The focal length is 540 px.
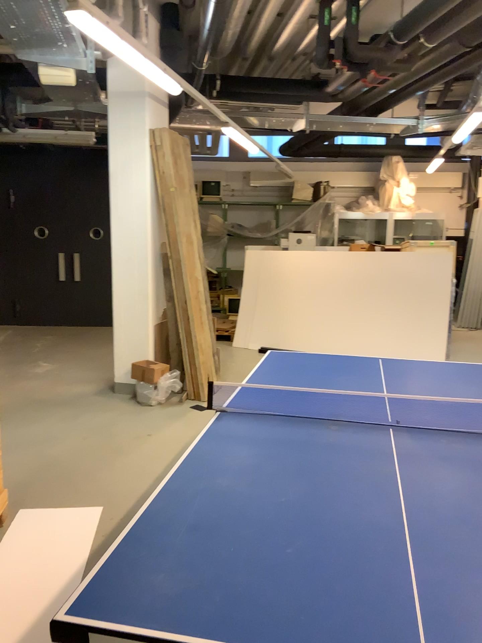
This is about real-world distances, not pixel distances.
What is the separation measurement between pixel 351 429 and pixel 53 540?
5.31 ft

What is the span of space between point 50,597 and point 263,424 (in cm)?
114

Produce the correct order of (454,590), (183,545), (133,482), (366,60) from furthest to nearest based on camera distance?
(366,60) → (133,482) → (183,545) → (454,590)

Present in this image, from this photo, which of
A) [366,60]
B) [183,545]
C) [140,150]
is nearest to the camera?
[183,545]

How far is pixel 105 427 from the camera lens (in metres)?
4.30

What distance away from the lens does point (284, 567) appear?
1.28 meters

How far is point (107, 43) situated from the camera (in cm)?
317

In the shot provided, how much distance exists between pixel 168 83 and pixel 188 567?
372 centimetres

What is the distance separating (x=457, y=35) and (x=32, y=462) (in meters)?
4.13

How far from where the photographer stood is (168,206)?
4895 mm

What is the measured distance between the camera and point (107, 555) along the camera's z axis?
4.48 ft

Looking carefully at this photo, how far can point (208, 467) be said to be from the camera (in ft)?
6.06

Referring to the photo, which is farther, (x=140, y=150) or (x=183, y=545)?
(x=140, y=150)

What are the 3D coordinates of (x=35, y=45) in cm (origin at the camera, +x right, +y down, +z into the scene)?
(-143, -187, 372)

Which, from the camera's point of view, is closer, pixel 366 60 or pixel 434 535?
pixel 434 535

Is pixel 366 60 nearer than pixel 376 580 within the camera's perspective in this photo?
No

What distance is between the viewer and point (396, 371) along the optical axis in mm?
3096

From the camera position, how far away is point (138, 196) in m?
4.84

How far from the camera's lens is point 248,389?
2627mm

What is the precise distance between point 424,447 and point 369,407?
330mm

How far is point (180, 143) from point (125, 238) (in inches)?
40.1

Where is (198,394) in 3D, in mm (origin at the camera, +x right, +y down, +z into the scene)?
(-383, 735, 4926)

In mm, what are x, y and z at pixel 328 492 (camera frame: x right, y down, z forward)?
(277, 555, 1670)
